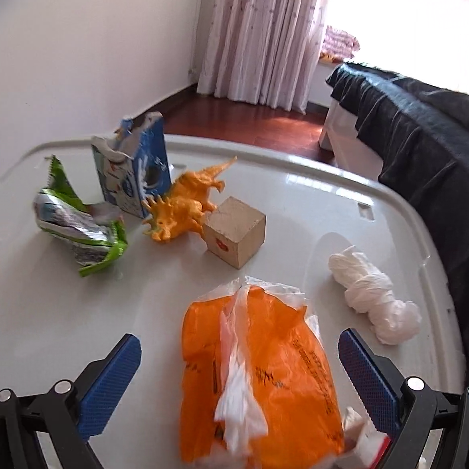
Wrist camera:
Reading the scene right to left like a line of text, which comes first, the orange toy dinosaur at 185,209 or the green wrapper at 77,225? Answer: the orange toy dinosaur
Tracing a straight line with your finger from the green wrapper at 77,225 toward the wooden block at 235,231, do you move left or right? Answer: right
